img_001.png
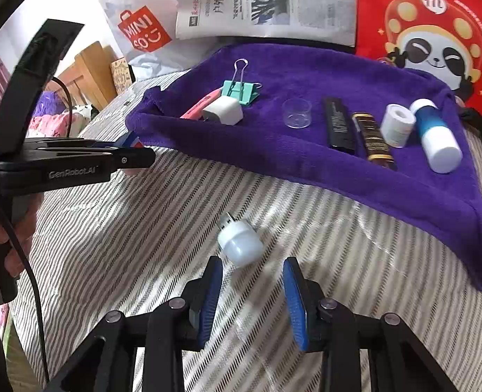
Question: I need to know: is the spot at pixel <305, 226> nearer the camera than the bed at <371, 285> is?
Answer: No.

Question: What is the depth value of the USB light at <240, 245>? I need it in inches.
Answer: 4.9

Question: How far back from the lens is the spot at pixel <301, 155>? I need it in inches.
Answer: 5.2

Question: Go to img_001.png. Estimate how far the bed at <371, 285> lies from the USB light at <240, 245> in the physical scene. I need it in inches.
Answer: 3.4

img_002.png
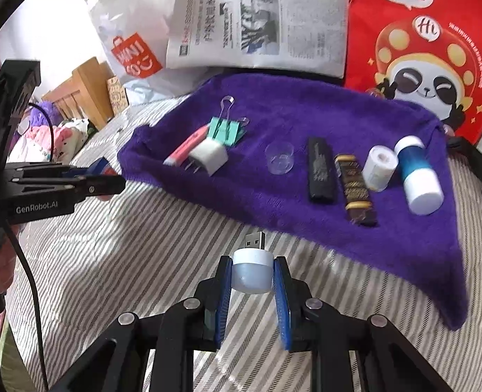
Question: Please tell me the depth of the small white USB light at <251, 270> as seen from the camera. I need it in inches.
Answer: 4.2

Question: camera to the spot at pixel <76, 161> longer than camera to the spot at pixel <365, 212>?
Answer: Yes.

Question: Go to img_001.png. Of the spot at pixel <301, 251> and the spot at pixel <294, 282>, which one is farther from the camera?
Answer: spot at pixel <301, 251>

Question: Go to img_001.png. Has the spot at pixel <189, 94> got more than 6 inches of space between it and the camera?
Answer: Yes.

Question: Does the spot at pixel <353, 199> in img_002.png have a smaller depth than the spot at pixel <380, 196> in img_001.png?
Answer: No.

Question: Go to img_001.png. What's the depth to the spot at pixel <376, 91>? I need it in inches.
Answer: 8.2

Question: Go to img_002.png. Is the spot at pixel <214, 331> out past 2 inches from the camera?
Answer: Yes.

